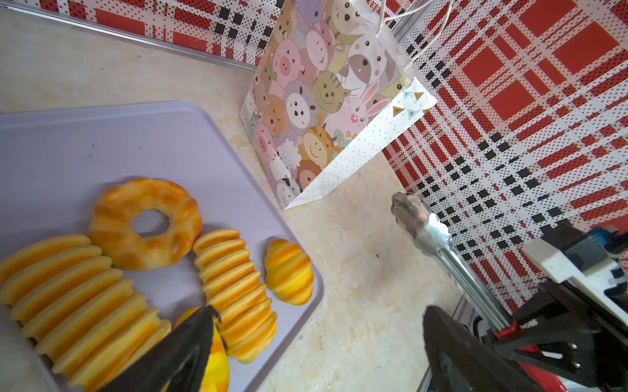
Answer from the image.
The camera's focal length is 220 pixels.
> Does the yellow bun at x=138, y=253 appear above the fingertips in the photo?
Yes.
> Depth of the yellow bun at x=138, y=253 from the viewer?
The camera is separated from the yellow bun at x=138, y=253 by 0.227 m.
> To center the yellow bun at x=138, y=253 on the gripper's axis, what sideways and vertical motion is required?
To center the yellow bun at x=138, y=253 on the tool axis, the gripper moves 0.183 m left and 0.066 m down.
